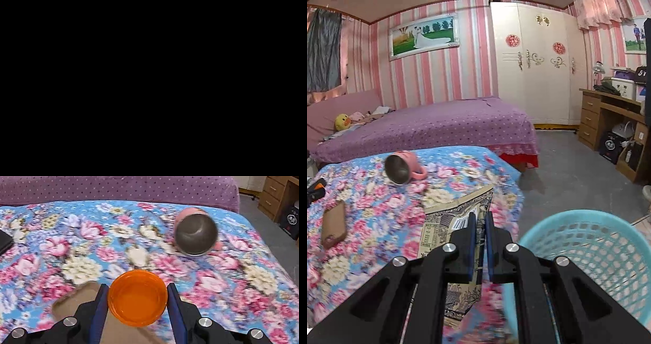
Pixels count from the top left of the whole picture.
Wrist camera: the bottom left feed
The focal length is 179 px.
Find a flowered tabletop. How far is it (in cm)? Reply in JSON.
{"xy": [50, 263], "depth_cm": 26.6}
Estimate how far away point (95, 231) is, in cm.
33.4
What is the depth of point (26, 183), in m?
0.851
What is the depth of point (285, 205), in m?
1.487
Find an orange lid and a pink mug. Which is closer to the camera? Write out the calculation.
Orange lid: pixel (137, 298), depth ~ 11.4 cm
Pink mug: pixel (196, 232), depth ~ 31.1 cm
Depths: 11.4 < 31.1
Answer: orange lid
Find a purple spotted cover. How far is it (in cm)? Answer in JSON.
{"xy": [94, 176], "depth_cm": 88.3}
